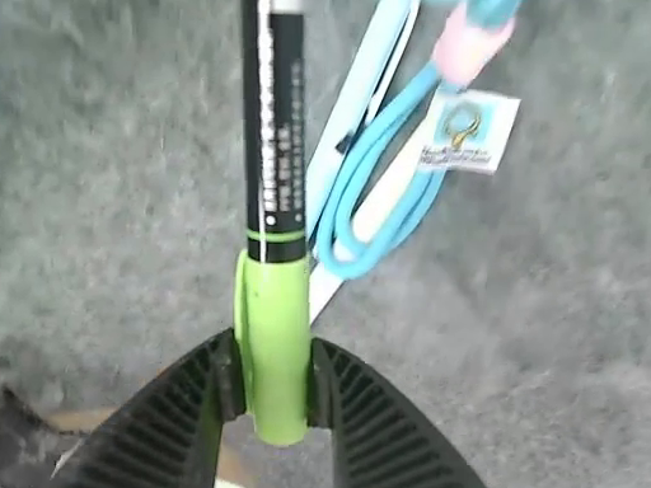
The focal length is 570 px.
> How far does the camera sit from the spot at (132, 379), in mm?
approximately 244 mm
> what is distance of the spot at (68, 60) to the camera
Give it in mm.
approximately 199 mm
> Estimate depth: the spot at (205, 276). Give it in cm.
approximately 22.9 cm
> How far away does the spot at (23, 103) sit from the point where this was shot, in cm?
approximately 20.3 cm
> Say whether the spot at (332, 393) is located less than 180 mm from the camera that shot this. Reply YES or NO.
YES
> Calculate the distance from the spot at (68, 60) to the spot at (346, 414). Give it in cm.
approximately 16.2 cm
